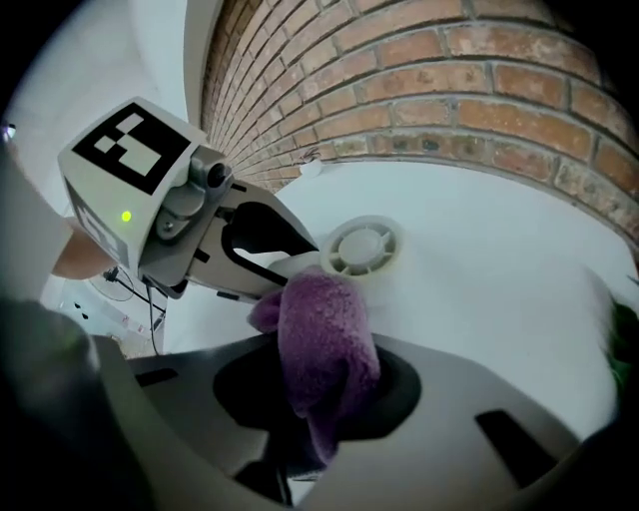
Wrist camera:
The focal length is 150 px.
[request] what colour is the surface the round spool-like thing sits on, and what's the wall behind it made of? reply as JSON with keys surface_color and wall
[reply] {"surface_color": "white", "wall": "brick"}
[request] I want to know how far point (x=326, y=353) is from the camera. [cm] Use a full sentence.
[reply] From the lens, point (x=326, y=353) is about 7 centimeters away.
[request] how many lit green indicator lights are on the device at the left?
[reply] just one
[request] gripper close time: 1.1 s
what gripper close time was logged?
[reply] The logged gripper close time is 1.1 s.
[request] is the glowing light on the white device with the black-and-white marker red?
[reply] no, it's yellow-green
